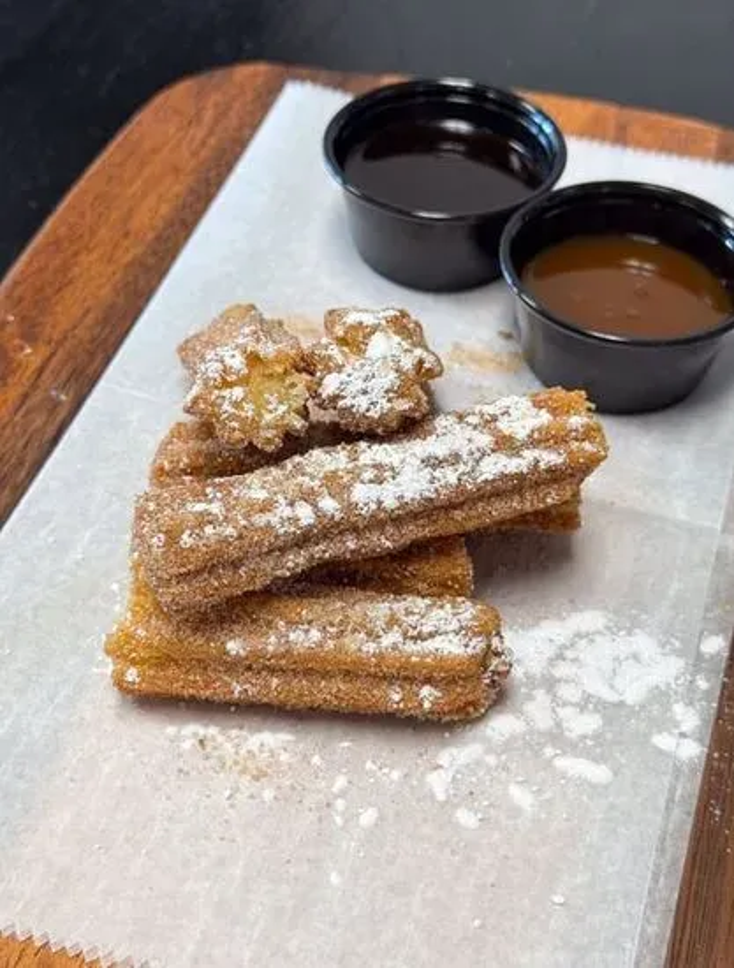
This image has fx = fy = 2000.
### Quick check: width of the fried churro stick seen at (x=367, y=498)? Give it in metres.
0.024 m

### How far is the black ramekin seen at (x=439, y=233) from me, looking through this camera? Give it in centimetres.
The black ramekin seen at (x=439, y=233) sits about 53.2 cm away.

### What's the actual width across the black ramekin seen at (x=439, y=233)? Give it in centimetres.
Roughly 5.9 cm.

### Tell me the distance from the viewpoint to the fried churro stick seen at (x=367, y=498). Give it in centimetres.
44.2 cm from the camera.

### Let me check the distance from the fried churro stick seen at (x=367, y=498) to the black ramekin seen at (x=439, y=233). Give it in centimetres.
They're about 11.5 cm apart.

